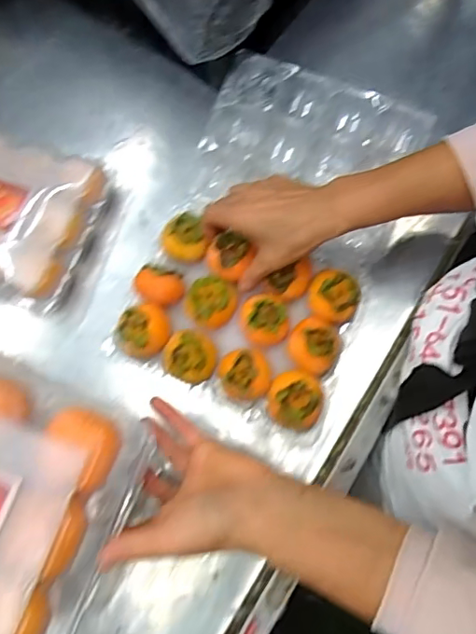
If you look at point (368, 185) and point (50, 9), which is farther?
point (50, 9)

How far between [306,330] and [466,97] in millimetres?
338

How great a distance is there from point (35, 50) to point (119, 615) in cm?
61.2

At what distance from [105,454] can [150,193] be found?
302 millimetres

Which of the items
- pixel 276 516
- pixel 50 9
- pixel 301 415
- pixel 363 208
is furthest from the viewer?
pixel 50 9

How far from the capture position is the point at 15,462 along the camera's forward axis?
359 mm

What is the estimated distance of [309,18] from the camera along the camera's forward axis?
58.6cm

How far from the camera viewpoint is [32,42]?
0.607 meters

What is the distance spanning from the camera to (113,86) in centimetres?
57.8

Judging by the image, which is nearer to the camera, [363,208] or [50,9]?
[363,208]

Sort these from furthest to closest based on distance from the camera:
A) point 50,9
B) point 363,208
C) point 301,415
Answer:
point 50,9, point 301,415, point 363,208

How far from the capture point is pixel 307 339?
0.479 metres

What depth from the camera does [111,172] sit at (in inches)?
22.31

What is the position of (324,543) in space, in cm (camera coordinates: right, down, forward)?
(5.2, 13.3, 33.4)

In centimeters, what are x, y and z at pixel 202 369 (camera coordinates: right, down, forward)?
(-3.2, 4.4, 48.3)

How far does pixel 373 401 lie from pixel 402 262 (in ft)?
0.482

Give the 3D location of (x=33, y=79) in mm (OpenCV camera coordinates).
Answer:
(-250, -290, 597)

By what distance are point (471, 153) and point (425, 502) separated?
266mm

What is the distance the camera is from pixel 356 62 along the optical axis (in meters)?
0.572

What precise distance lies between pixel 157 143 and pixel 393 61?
0.971 ft

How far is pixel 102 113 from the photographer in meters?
0.575

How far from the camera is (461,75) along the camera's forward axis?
22.22 inches

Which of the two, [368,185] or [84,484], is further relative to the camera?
[368,185]
